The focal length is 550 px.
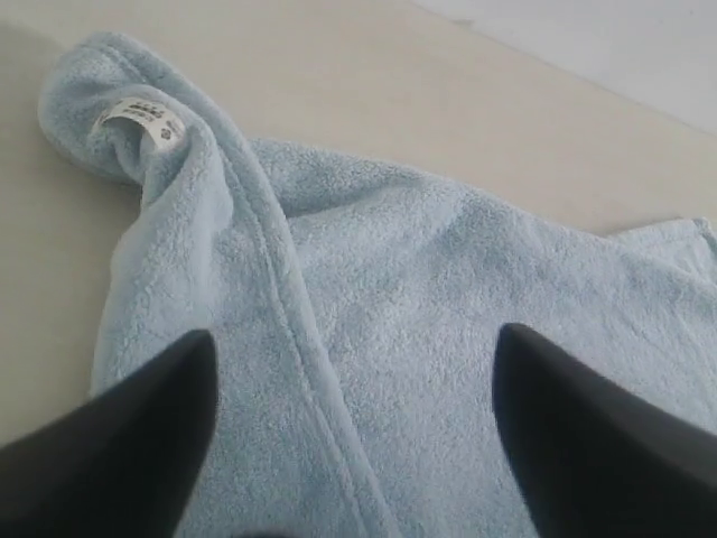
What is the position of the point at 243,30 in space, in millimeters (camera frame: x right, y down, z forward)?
(-90, -171, 445)

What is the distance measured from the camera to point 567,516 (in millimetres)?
89

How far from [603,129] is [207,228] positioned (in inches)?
20.16

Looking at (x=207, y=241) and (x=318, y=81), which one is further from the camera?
(x=318, y=81)

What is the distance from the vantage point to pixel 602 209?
20.50 inches

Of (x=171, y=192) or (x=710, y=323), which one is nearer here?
(x=171, y=192)

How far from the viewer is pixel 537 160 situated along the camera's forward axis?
20.59 inches

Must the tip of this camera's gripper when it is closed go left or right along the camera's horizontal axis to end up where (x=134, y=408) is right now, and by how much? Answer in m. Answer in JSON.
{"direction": "left", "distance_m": 0.034}

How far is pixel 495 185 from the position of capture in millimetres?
469

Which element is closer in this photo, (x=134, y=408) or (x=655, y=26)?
(x=134, y=408)

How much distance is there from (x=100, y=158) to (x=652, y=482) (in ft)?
0.893

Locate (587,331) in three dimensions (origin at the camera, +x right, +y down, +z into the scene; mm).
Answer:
(166, 62, 399)

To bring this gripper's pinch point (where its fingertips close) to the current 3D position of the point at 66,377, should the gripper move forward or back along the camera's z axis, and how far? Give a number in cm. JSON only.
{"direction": "forward", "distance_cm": 10.6}

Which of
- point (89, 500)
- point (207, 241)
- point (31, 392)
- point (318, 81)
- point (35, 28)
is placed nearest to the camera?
point (89, 500)

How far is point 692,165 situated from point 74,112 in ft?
2.238

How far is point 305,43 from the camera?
47.2 centimetres

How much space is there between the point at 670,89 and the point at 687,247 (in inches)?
11.80

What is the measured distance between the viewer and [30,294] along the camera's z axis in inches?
9.28

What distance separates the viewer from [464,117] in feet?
1.681

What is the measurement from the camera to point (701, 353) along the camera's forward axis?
0.451 meters

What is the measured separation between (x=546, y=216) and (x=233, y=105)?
10.74 inches

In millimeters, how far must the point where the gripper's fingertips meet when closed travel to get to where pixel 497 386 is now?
30

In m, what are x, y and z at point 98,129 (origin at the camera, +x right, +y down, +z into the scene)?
(-0.127, -0.057, 0.274)

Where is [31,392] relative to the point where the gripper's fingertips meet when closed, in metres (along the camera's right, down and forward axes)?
(-0.128, 0.026, 0.097)

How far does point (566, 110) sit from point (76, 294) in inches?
21.30

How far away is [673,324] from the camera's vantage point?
0.456 metres

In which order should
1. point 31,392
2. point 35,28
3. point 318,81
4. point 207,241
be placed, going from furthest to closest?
point 318,81, point 35,28, point 207,241, point 31,392
